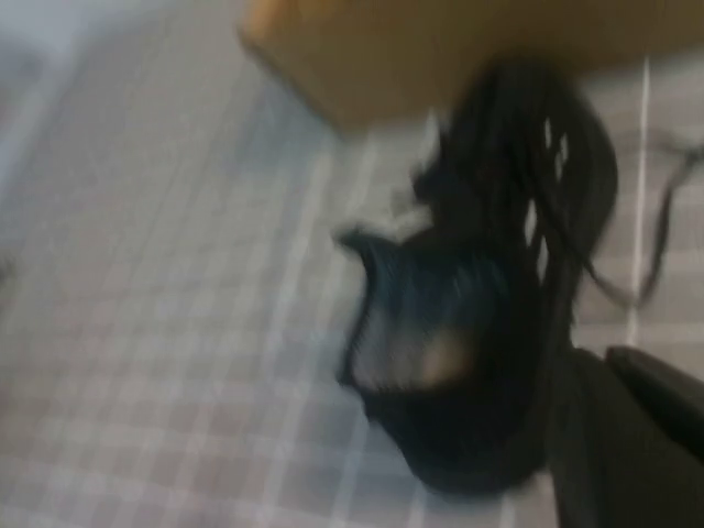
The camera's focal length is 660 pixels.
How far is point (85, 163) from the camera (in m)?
0.80
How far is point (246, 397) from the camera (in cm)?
44.3
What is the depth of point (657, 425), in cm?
8.9
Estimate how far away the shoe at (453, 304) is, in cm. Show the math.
Real size ~ 23.5 cm
Opposite edges: (410, 468), (519, 60)
Apparent size = sqrt((519 - 410)**2 + (468 - 60)**2) = 422 px
Depth = focal length * real size / apparent size = 660 * 23.5 / 422 = 36.8 cm
